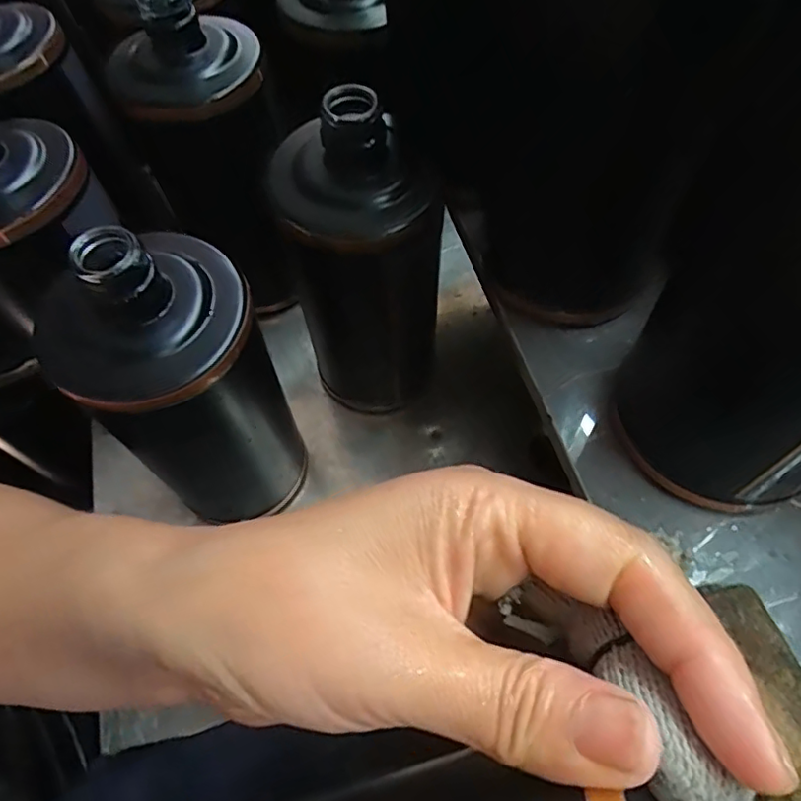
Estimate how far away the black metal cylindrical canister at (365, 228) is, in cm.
33.4
